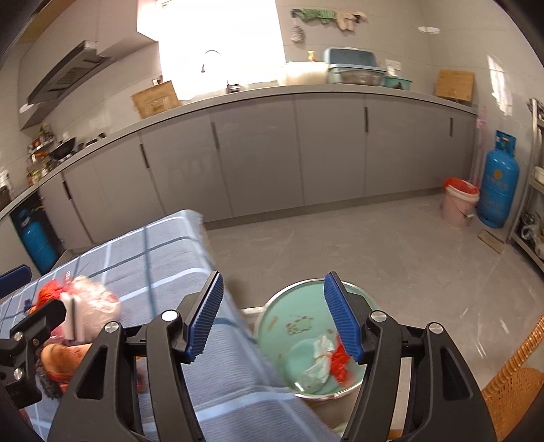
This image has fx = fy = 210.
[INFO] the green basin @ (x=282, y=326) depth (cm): 39.5
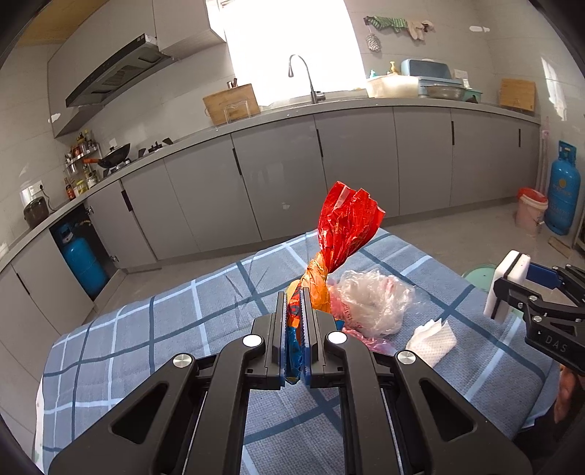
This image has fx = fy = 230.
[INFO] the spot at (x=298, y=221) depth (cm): 129.4
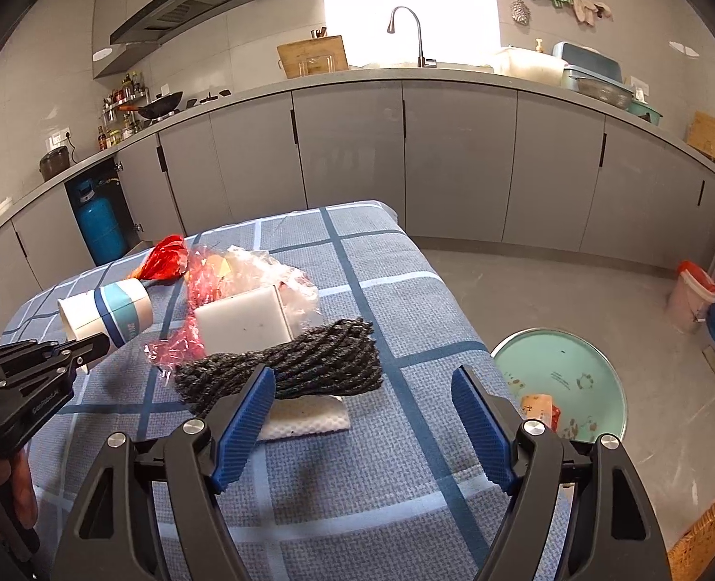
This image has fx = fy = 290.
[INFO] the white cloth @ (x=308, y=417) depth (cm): 16.9
